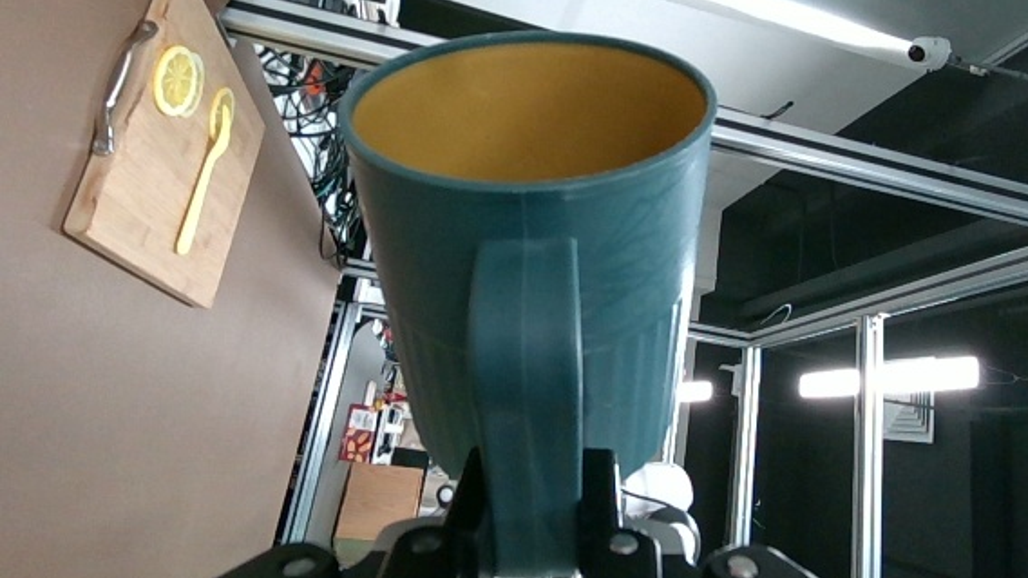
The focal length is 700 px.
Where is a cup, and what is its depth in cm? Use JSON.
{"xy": [529, 163], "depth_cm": 19.4}
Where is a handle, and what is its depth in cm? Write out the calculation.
Position in the image: (525, 287)
Endpoints: (476, 407), (580, 407)
Size in pixels = 580 - 476 = 104 px
Real size ~ 1.7 cm
Depth = focal length * real size / size in pixels = 700 * 1.7 / 104 = 11.4 cm
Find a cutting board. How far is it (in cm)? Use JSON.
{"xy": [134, 191], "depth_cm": 57.2}
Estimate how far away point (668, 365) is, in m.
0.159
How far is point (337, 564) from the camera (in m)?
0.115
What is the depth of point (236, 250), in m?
0.923
